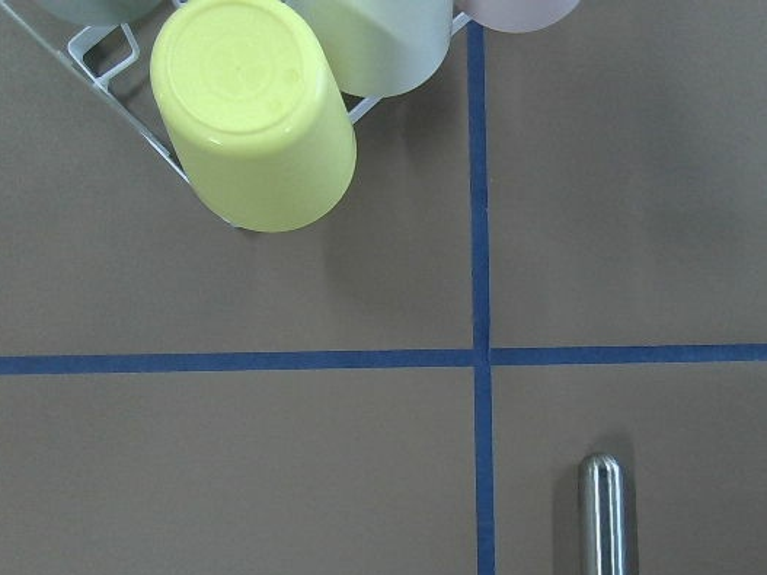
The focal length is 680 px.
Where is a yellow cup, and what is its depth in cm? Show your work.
Location: (246, 93)
Opposite edges: (172, 143), (333, 79)
Span in the image = √((333 − 172)² + (143 − 79)²) = 173 px
Real span ≈ 5.9 cm
Depth = focal length × real span ÷ span in the image = 680 × 5.9 ÷ 173 = 23.2 cm
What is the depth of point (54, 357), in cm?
36.9
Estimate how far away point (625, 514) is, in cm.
37.6
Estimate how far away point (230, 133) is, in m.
0.22
